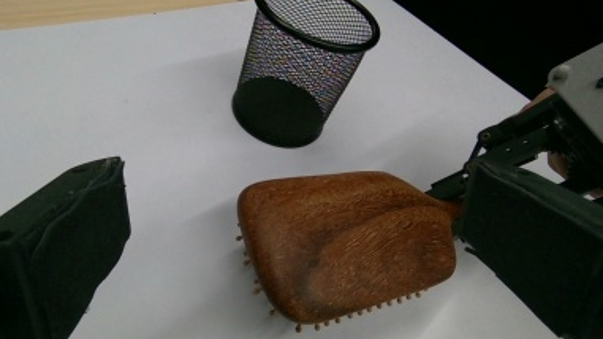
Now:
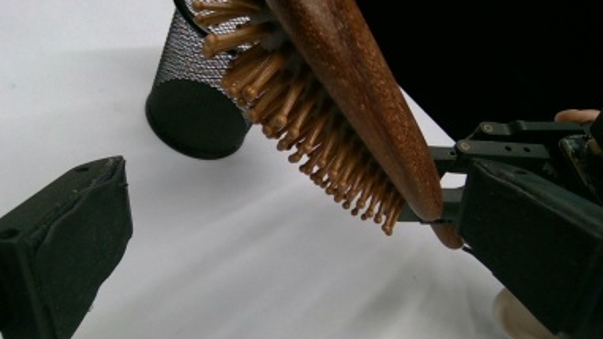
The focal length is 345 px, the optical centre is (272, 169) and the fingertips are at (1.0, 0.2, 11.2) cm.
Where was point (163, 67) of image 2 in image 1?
[246, 68]
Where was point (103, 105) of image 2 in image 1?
[197, 109]
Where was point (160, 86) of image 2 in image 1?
[243, 86]
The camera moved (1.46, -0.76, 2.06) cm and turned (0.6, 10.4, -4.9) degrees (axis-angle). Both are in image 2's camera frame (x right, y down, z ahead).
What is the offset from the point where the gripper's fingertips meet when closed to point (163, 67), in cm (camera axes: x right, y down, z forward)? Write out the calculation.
Same point in image 1: (246, 68)
Lens distortion: small
Without the rotation = (246, 68) rotated by (-0.6, -10.4, 4.9) degrees = (191, 64)
Parallax in x = 191 - 163 = 28 px
Pixels from centre = 191 - 272 = -81 px
Depth = (focal length × move right - pixels from centre × move ahead) / parallax = (345 × 1.46 - (-81) × 2.06) / 28 = (503.7 - (-166.86)) / 28 = 670.56 / 28 = 23.9 cm
Right of the camera = (x - centre x) × depth / focal length = (163 - 272) × 23.9 / 345 = -7.6 cm
Down from the camera = (y - centre y) × depth / focal length = (67 - 169) × 23.9 / 345 = -7.1 cm
From the fingertips = (right, down, depth) - fingertips = (-7.6, -7.1, 23.9) - (1.0, 0.2, 11.2) = (-8.6, -7.3, 12.7) cm
Between the fingers? no
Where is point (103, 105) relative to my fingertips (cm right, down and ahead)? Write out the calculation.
Same point in image 1: (197, 109)
Lens distortion: small
Without the rotation = (197, 109) rotated by (-0.6, -10.4, 4.9) degrees = (134, 100)
Parallax in x = 134 - 103 = 31 px
Pixels from centre = 134 - 272 = -138 px
Depth = (focal length × move right - pixels from centre × move ahead) / parallax = (345 × 1.46 - (-138) × 2.06) / 31 = (503.7 - (-284.28)) / 31 = 787.98 / 31 = 25.4 cm
Right of the camera = (x - centre x) × depth / focal length = (103 - 272) × 25.4 / 345 = -12.4 cm
Down from the camera = (y - centre y) × depth / focal length = (105 - 169) × 25.4 / 345 = -4.7 cm
From the fingertips = (right, down, depth) - fingertips = (-12.4, -4.7, 25.4) - (1.0, 0.2, 11.2) = (-13.4, -4.9, 14.2) cm
Between the fingers? no
